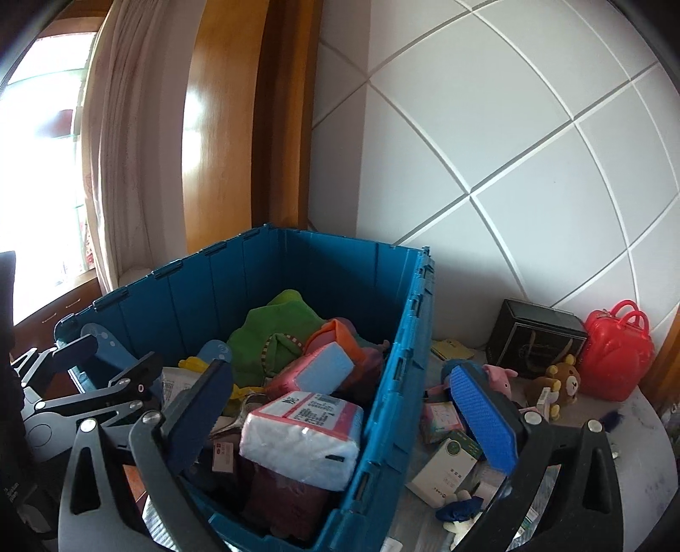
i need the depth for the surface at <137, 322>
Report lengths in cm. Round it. It's about 31 centimeters away.
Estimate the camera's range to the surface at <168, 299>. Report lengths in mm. Close to 368 millimeters.
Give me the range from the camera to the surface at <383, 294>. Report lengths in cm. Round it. Depth: 61 centimeters.
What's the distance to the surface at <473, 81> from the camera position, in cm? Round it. Roughly 45 centimeters.
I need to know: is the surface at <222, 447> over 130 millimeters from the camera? yes
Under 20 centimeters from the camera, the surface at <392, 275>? no
